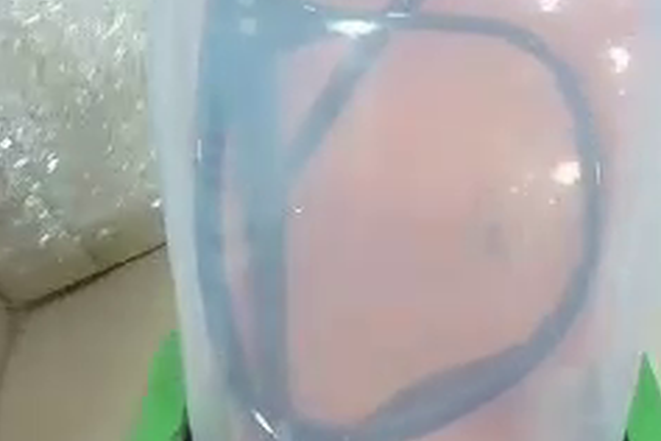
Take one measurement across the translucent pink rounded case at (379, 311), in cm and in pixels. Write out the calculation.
Actual span ≈ 5.7 cm
Edges: (179, 311), (648, 311)
Apparent span = 648 − 179 = 469 px
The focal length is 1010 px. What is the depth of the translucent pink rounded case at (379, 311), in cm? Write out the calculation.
Distance from the camera = focal length × actual span ÷ apparent span = 1010 × 5.7 ÷ 469 = 12.3 cm
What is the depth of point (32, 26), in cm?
28.4
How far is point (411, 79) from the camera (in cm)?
11.0
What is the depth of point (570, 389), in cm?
12.0
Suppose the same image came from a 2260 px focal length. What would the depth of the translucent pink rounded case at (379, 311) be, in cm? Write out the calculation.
Distance from the camera = focal length × actual span ÷ apparent span = 2260 × 5.7 ÷ 469 = 27.5 cm
